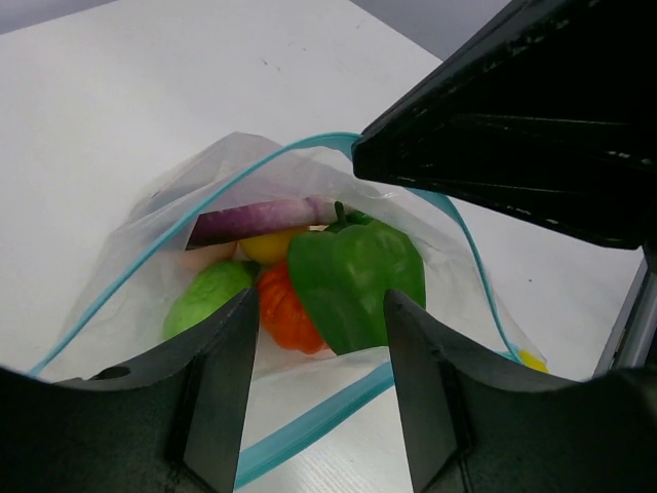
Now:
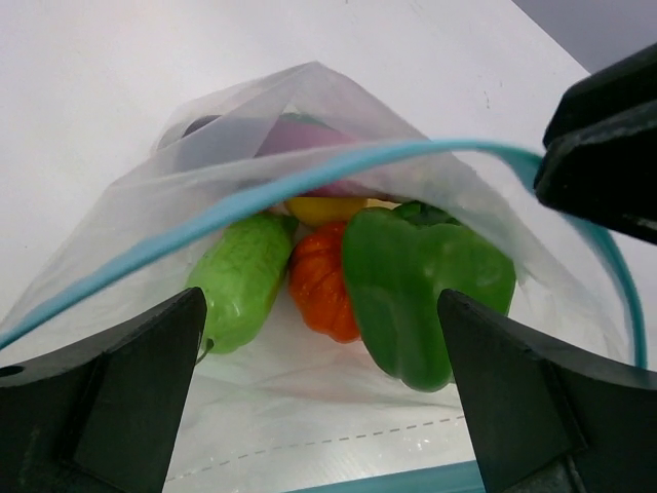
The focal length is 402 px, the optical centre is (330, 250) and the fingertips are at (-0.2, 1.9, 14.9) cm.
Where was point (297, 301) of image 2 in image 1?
[265, 325]
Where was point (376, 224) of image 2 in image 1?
[305, 240]
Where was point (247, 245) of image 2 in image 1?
[212, 283]
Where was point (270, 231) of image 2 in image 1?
[231, 271]
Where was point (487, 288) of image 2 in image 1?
[402, 274]
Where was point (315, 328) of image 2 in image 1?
[285, 345]
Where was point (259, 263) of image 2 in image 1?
[222, 294]
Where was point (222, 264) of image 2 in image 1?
[191, 298]
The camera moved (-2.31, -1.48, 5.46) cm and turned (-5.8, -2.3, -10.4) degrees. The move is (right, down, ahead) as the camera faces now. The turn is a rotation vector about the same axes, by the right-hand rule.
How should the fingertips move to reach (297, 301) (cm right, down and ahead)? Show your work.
In image 1: (265, 325)
Lens distortion: small
With the camera's turn undone = (265, 325) rotated by (5.8, 2.3, 10.4) degrees = (273, 272)
Parallax in y = 272 - 301 = -29 px
Pixels from centre = 272 - 250 = 22 px
Depth = (focal length * move down - pixels from centre * move ahead) / parallax = (402 * (-1.48) - 22 * 5.46) / (-29) = (-594.96 - 120.12) / (-29) = -715.08 / (-29) = 24.7 cm
Right of the camera = (x - centre x) * depth / focal length = (297 - 330) * 24.7 / 402 = -2.0 cm
Down from the camera = (y - centre y) * depth / focal length = (301 - 250) * 24.7 / 402 = 3.1 cm
From the fingertips = (right, down, depth) - fingertips = (-2.0, 3.1, 24.7) - (-0.2, 1.9, 14.9) = (-1.8, 1.2, 9.8) cm
Between the fingers? no
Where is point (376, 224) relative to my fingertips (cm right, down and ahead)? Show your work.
In image 1: (305, 240)
Lens distortion: small
With the camera's turn undone = (305, 240) rotated by (5.8, 2.3, 10.4) degrees = (327, 196)
Parallax in x = 327 - 376 = -49 px
Pixels from centre = 327 - 330 = -3 px
Depth = (focal length * move right - pixels from centre * move ahead) / parallax = (402 * (-2.31) - (-3) * 5.46) / (-49) = (-928.62 - (-16.38)) / (-49) = -912.24 / (-49) = 18.6 cm
Right of the camera = (x - centre x) * depth / focal length = (376 - 330) * 18.6 / 402 = 2.1 cm
Down from the camera = (y - centre y) * depth / focal length = (224 - 250) * 18.6 / 402 = -1.2 cm
From the fingertips = (right, down, depth) - fingertips = (2.1, -1.2, 18.6) - (-0.2, 1.9, 14.9) = (2.3, -3.1, 3.7) cm
Between the fingers? no
